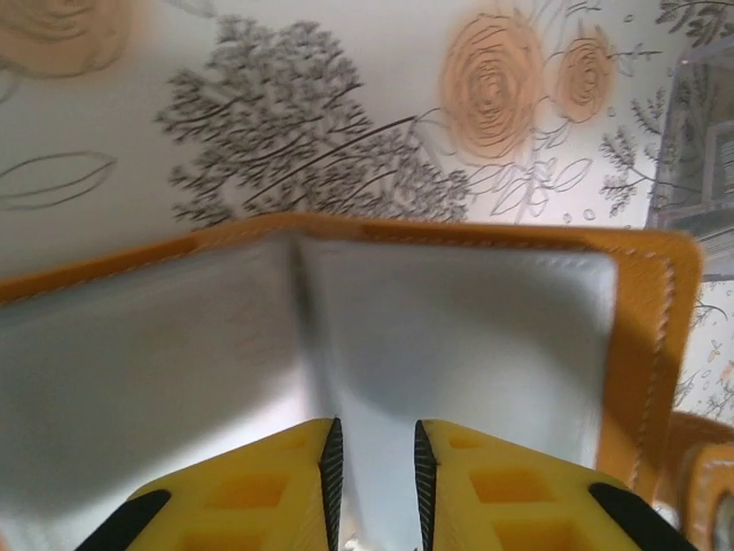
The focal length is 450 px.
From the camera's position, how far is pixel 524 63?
0.431 feet

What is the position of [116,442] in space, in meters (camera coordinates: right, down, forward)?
(-0.054, 0.035, 0.093)

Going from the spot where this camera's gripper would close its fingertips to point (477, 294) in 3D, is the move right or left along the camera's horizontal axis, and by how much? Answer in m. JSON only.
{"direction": "right", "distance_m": 0.018}

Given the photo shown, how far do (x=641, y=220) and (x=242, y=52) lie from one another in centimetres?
17.5

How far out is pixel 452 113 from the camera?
0.12 m

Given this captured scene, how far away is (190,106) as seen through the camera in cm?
8.9

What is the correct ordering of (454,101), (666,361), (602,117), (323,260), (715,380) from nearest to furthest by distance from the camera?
(666,361) → (323,260) → (454,101) → (602,117) → (715,380)

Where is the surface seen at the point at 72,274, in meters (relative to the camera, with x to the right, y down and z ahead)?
(-0.057, 0.000, 0.084)

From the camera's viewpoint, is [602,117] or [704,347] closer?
[602,117]

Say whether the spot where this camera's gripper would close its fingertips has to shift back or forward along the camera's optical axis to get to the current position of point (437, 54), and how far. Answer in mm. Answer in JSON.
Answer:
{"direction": "forward", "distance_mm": 22}

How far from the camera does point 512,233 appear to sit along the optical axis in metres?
0.08

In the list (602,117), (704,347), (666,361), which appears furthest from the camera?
(704,347)

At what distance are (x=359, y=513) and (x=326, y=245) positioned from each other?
0.260 ft

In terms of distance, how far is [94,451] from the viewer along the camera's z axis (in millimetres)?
92

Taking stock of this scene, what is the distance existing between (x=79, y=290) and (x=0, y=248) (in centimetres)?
1.4

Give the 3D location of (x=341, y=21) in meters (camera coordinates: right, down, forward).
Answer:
(-0.007, -0.057, 0.100)

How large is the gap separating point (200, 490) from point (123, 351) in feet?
0.13

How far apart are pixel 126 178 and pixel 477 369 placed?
0.08 m

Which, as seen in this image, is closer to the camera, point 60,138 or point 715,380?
point 60,138

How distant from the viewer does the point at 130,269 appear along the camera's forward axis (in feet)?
0.29

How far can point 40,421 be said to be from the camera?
8.5 cm

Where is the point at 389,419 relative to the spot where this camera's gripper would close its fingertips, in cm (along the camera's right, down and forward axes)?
(0.2, -0.1, 0.9)

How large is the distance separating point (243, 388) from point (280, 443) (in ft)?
0.10

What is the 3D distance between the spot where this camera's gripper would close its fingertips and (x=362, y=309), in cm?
2.8

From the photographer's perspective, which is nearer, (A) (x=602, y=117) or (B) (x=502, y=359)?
(B) (x=502, y=359)

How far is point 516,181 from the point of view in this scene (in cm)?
14.3

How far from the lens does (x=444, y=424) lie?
0.277ft
